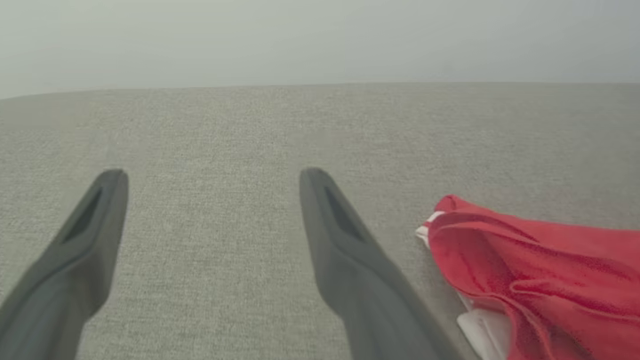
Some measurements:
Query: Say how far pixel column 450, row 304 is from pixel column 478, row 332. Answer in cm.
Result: 1.9 cm.
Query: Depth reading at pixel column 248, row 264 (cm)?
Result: 24.9 cm.
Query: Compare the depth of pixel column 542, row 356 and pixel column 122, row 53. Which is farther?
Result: Pixel column 122, row 53.
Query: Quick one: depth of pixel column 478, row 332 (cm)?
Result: 22.3 cm.
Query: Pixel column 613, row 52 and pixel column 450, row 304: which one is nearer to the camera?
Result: Pixel column 450, row 304.
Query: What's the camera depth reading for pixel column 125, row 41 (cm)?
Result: 61.2 cm.
